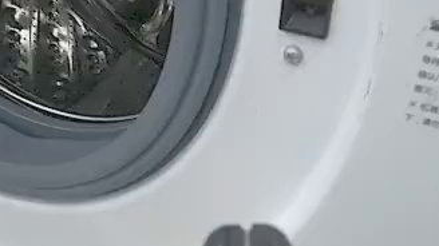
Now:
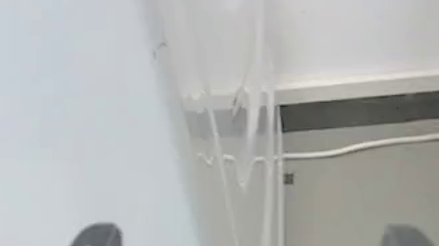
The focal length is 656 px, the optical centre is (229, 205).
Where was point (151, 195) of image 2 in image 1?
out of view
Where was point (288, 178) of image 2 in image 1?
out of view
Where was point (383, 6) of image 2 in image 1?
out of view
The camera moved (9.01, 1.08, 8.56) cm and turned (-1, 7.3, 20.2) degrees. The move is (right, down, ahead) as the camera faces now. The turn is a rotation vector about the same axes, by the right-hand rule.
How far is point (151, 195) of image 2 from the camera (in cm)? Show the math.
Same point in image 1: out of view, so can't triangulate
Depth ≈ 24.8 cm
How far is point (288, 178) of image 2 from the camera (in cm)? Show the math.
Same point in image 1: out of view, so can't triangulate
Depth ≈ 81.0 cm
